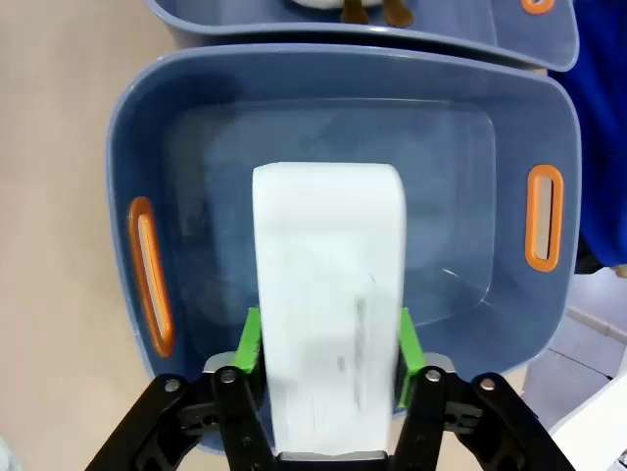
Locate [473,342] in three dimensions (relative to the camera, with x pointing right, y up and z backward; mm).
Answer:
(123, -78, -248)

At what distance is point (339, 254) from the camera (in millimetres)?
101

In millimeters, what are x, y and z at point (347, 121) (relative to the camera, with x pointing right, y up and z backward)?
(23, 83, -234)

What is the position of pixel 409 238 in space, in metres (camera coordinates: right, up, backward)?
(0.073, 0.003, -0.267)

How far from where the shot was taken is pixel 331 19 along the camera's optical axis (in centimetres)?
22.0

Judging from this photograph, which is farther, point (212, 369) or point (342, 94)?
point (342, 94)

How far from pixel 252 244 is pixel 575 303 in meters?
2.115

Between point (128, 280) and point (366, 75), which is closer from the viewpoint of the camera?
point (128, 280)

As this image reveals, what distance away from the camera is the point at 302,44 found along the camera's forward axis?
5.21 inches

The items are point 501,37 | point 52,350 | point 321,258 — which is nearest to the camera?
point 321,258

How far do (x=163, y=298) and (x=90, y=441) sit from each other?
0.201 m

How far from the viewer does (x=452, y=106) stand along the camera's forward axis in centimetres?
25.2

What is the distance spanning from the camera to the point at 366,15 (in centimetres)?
22.1

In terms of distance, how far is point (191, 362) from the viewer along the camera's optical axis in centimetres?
20.7

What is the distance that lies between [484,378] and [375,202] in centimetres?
6.4

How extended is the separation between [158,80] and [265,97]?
0.090m

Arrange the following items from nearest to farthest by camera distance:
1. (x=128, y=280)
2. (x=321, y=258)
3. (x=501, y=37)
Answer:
(x=321, y=258), (x=128, y=280), (x=501, y=37)

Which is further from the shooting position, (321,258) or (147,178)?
(147,178)

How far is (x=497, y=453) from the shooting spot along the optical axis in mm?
78

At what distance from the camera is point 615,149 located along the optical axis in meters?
0.278

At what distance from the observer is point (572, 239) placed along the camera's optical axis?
0.211 metres

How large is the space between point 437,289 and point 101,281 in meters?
0.261

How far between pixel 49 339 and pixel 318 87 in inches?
10.41
